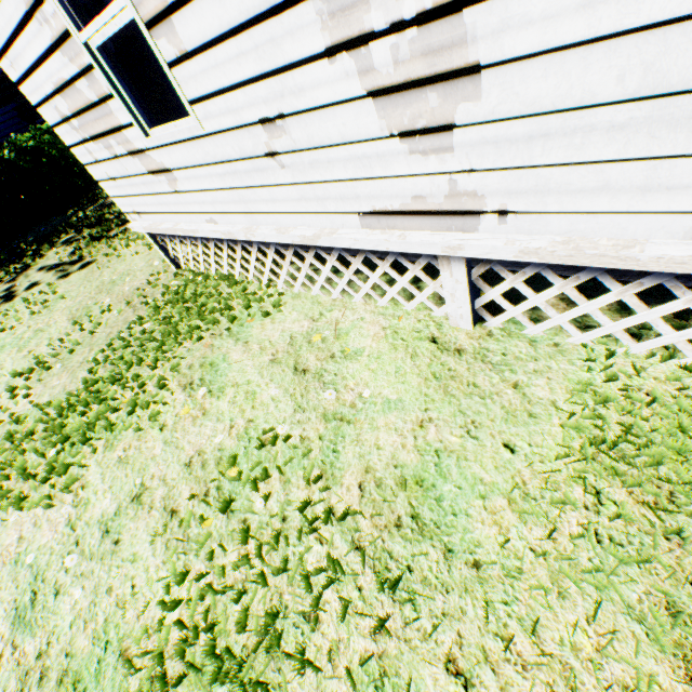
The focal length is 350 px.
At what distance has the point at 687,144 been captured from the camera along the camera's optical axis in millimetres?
1371

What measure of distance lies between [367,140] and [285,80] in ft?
2.03

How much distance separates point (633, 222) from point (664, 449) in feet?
4.03

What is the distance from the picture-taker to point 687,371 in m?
2.11

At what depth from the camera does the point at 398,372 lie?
9.29 ft

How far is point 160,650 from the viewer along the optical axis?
2.07 metres

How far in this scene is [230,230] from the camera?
363 cm

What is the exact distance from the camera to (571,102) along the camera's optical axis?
1.47 m

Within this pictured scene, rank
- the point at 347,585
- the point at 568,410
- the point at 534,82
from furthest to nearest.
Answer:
the point at 568,410 > the point at 347,585 > the point at 534,82

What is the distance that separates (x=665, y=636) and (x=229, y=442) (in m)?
2.77

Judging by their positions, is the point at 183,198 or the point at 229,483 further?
the point at 183,198

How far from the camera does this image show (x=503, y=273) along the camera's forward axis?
2406 millimetres

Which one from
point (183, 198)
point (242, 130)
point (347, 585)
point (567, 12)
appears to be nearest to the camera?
point (567, 12)

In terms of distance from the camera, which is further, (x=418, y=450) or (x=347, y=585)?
(x=418, y=450)

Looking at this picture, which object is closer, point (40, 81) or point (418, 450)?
point (418, 450)

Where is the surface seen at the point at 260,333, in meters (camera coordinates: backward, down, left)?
(-3.88, -0.14, 0.96)

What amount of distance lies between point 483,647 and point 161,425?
119 inches

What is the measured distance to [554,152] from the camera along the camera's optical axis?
1638mm

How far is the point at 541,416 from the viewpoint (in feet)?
7.26

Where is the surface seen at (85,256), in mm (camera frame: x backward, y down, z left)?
(-8156, -2103, 6130)

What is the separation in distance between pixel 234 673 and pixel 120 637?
949mm

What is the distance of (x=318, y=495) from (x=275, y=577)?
1.72 ft

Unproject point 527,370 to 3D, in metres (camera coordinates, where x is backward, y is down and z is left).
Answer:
(-2.47, 0.17, -1.29)
